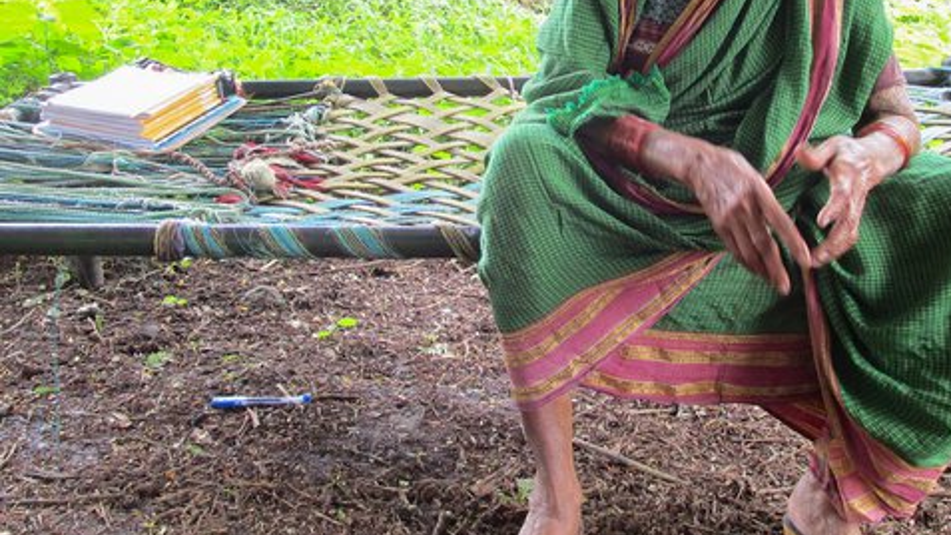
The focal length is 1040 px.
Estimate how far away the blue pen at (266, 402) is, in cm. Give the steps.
Opposite edges: (209, 403), (311, 402)
Physical span across the view: about 25.0 cm
Apparent span = sqrt((311 - 209)^2 + (403 - 402)^2) = 102 px
Depth = focal length * physical span / apparent span = 1040 * 25.0 / 102 = 254.9 cm
